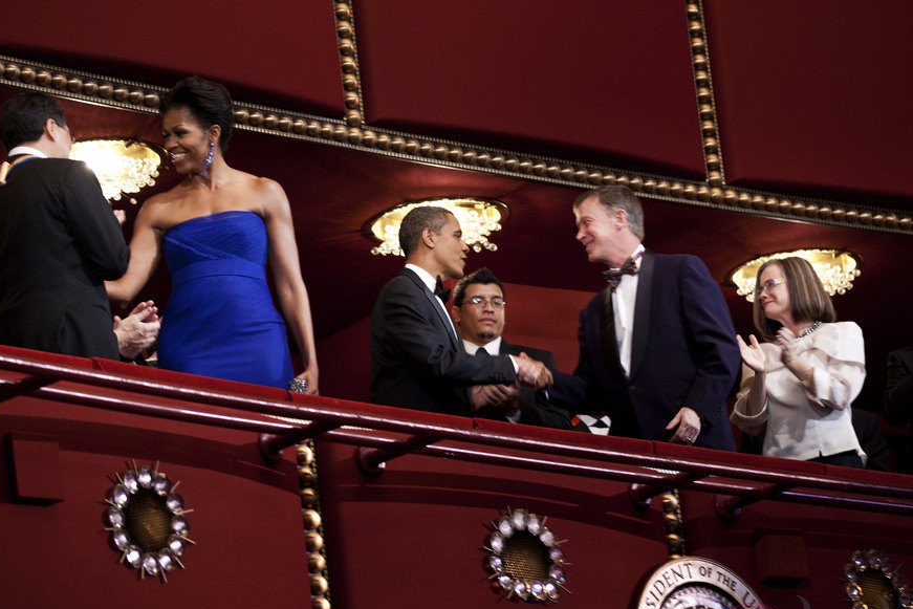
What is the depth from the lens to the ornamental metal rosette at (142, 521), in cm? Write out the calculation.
Edge pixels: (146, 465), (146, 577)
True size across the view ≈ 26.9 cm
Size in pixels = 577 - 465 = 112 px
Focal length ≈ 3500 px
Depth = focal length × true size / size in pixels = 3500 × 26.9 / 112 = 840.6 cm
